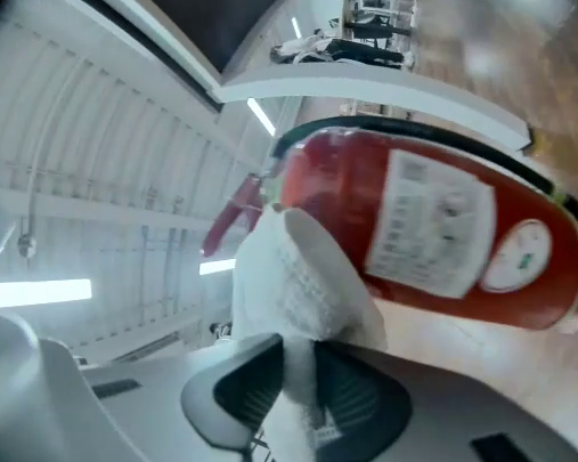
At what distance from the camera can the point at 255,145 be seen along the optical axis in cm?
428.9

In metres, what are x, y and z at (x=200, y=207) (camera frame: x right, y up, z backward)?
(-1.749, 0.487, -3.206)

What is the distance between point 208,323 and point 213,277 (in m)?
1.210

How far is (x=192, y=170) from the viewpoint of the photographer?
2823 mm

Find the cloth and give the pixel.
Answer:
[299, 280]

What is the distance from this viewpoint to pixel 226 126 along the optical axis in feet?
10.809

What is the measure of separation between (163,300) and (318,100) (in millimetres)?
6460

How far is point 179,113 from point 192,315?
3668 millimetres

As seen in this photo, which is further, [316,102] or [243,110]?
[316,102]

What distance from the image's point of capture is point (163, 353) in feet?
7.483

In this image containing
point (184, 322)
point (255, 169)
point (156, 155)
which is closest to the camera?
point (156, 155)

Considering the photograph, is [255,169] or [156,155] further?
[255,169]

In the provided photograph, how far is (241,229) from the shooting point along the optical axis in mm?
4118

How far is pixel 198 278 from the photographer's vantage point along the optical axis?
3471mm

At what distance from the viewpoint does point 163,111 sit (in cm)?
197.4

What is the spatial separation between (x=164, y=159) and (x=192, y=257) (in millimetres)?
1886

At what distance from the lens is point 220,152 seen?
3.347 meters

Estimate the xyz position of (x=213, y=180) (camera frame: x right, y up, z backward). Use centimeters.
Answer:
(-156.1, 105.3, -340.1)
